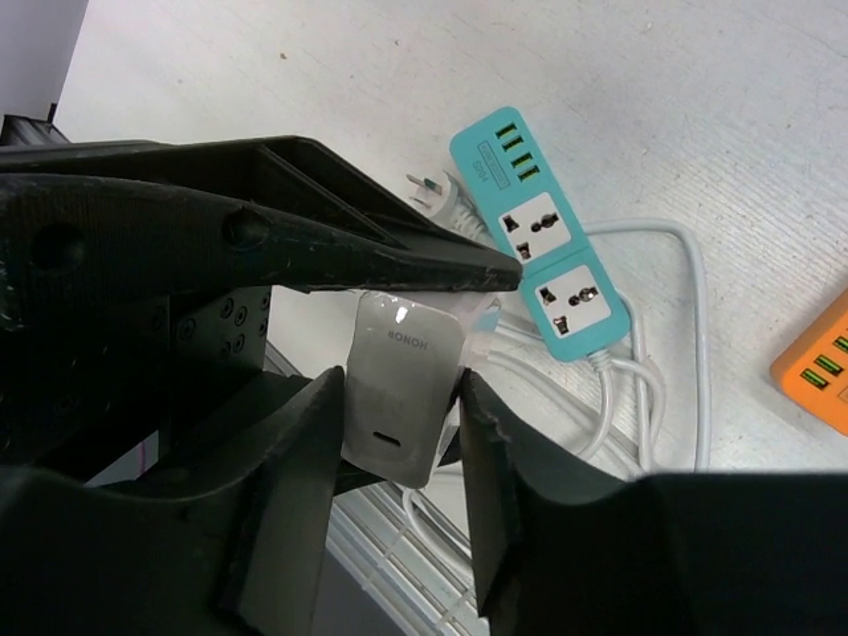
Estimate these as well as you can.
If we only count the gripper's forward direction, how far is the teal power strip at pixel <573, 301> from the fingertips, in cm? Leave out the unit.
12.1
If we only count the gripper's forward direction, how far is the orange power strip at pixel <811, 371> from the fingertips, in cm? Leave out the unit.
7.1
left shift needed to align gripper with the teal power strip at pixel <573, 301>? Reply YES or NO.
NO
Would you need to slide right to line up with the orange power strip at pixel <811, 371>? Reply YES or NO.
YES
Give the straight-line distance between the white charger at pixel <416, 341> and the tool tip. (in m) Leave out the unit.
0.024
